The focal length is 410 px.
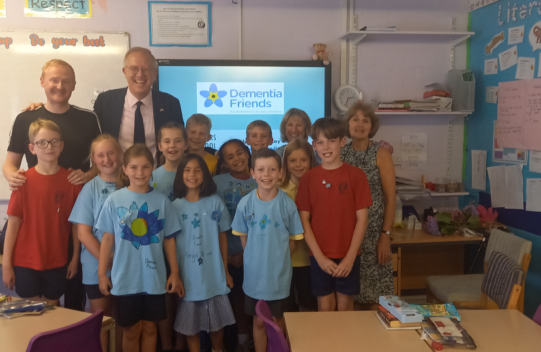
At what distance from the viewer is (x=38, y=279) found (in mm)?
2180

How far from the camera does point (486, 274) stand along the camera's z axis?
93.7 inches

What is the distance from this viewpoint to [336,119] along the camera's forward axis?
2.18 meters

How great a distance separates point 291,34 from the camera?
11.1 ft

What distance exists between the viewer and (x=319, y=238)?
82.8 inches

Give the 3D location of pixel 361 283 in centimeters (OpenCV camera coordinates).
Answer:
(53, 63, 240)

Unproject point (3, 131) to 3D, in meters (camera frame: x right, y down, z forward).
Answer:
(-2.07, -0.35, 3.21)

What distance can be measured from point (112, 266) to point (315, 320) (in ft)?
3.41

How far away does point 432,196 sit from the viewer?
3.53m

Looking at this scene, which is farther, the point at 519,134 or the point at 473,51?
the point at 473,51

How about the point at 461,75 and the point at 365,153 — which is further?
the point at 461,75

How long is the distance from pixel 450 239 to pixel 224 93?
6.63 feet

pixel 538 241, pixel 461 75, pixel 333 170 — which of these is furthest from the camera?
pixel 461 75

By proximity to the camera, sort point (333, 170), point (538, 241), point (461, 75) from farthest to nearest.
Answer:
point (461, 75) → point (538, 241) → point (333, 170)

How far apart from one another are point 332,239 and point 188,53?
80.2 inches

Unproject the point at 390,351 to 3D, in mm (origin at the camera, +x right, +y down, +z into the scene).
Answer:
(407, 598, 1407)

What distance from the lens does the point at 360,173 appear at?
6.97ft

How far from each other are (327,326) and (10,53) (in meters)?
3.07

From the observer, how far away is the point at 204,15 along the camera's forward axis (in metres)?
3.29

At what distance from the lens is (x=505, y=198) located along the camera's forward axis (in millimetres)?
3111

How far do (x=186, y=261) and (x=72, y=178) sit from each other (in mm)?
766

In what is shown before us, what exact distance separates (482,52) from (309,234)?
2.37 metres

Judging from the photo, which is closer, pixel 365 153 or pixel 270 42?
pixel 365 153
